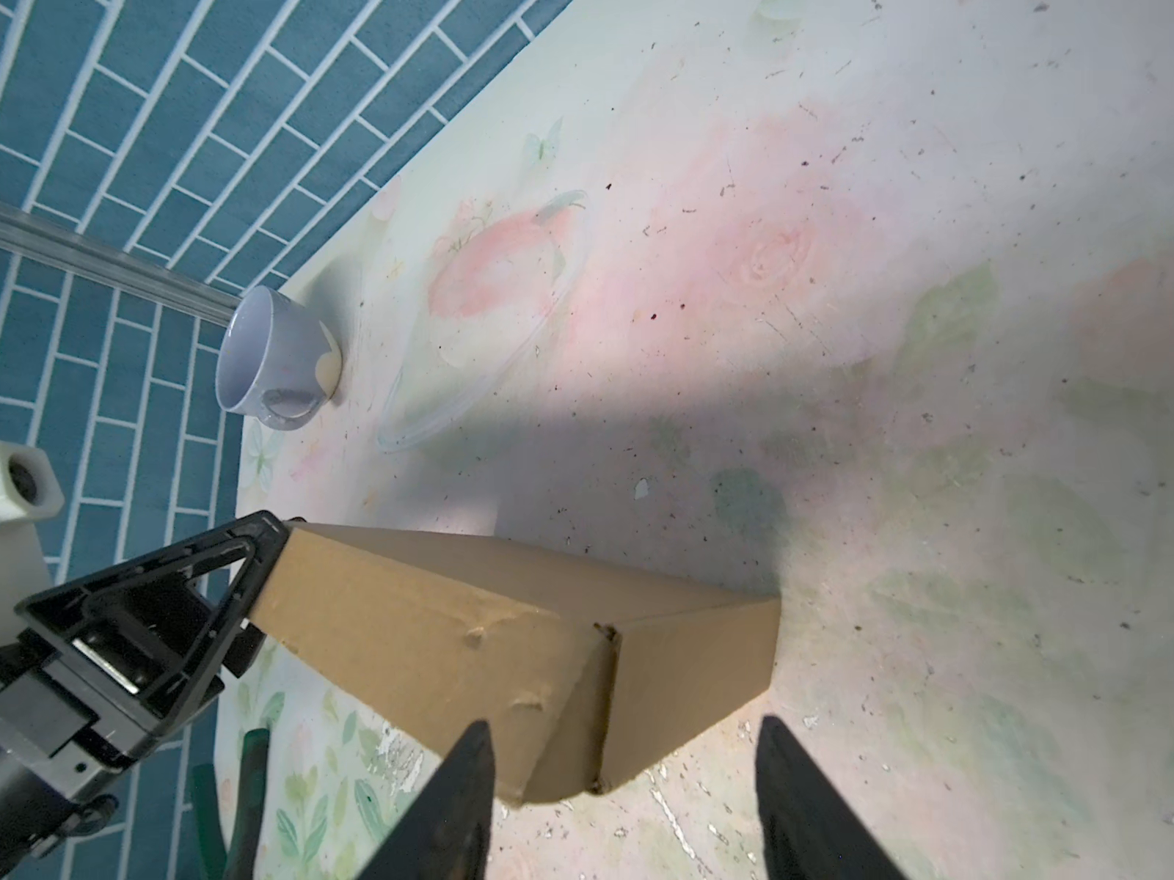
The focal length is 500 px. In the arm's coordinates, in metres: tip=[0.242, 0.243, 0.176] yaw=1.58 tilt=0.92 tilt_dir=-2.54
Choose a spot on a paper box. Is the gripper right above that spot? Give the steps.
Paper box: pixel (602, 658)
Where the gripper would land: (829, 658)
Offset right in the image ≈ -0.017 m
Offset up in the image ≈ 0.012 m
Image right, in the arm's axes = (cos(yaw), sin(yaw)) = (cos(1.58), sin(1.58)) = (-0.009, 1.000)
Image up, in the arm's axes = (-sin(yaw), cos(yaw)) = (-1.000, -0.009)
Move = offset right × image right + offset up × image up = -0.017 × (-0.009, 1.000) + 0.012 × (-1.000, -0.009) = (-0.012, -0.017) m
New position = tip + move = (0.242, 0.243) + (-0.012, -0.017) = (0.230, 0.226) m
Distance to move = √((-0.012)² + (-0.017)²) = 0.021 m
Lined up (within 0.02 m)? 0.021 ≥ 0.02, so no
